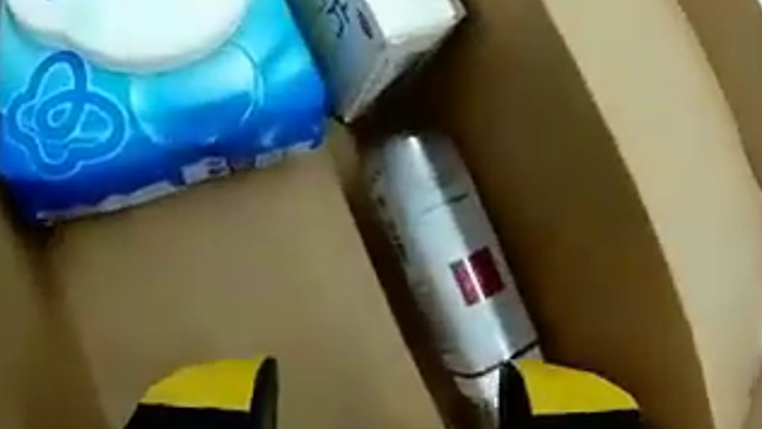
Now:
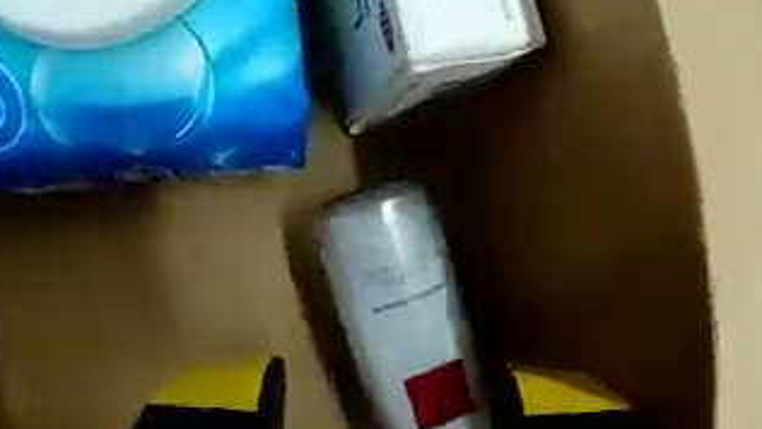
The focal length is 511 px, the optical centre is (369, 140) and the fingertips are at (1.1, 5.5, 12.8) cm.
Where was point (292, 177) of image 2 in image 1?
[310, 156]
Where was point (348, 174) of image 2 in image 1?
[352, 147]
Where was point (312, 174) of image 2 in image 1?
[326, 151]
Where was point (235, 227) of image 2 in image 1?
[274, 203]
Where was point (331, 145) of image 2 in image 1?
[334, 126]
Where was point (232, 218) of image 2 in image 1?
[270, 196]
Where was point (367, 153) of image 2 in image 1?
[360, 135]
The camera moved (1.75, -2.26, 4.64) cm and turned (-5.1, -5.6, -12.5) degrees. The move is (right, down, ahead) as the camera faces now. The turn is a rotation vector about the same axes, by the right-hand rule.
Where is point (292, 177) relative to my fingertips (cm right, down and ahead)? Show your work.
Match in image 1: (310, 156)
Lens distortion: small
With the camera's turn undone = (310, 156) rotated by (5.1, 5.6, 12.5) degrees = (363, 103)
Parallax in y = 103 - 177 = -74 px
Pixels from centre = 103 - 140 = -37 px
Depth = (focal length * move down - pixels from centre * move ahead) / parallax = (511 * (-2.26) - (-37) * 4.64) / (-74) = (-1154.86 - (-171.68)) / (-74) = -983.18 / (-74) = 13.3 cm
Right of the camera = (x - centre x) * depth / focal length = (292 - 369) * 13.3 / 511 = -2.0 cm
Down from the camera = (y - centre y) * depth / focal length = (177 - 140) * 13.3 / 511 = 1.0 cm
Offset = (right, down, depth) - fingertips = (-2.0, 1.0, 13.3) - (1.1, 5.5, 12.8) = (-3.1, -4.5, 0.5) cm
Between the fingers? no
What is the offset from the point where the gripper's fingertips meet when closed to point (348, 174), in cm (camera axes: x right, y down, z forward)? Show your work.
Match in image 1: (352, 147)
Lens distortion: small
With the camera's turn undone = (352, 147) rotated by (5.1, 5.6, 12.5) degrees = (406, 103)
Parallax in y = 103 - 174 = -71 px
Pixels from centre = 103 - 140 = -37 px
Depth = (focal length * move down - pixels from centre * move ahead) / parallax = (511 * (-2.26) - (-37) * 4.64) / (-71) = (-1154.86 - (-171.68)) / (-71) = -983.18 / (-71) = 13.8 cm
Right of the camera = (x - centre x) * depth / focal length = (348 - 369) * 13.8 / 511 = -0.6 cm
Down from the camera = (y - centre y) * depth / focal length = (174 - 140) * 13.8 / 511 = 0.9 cm
Offset = (right, down, depth) - fingertips = (-0.6, 0.9, 13.8) - (1.1, 5.5, 12.8) = (-1.7, -4.6, 1.0) cm
Between the fingers? no
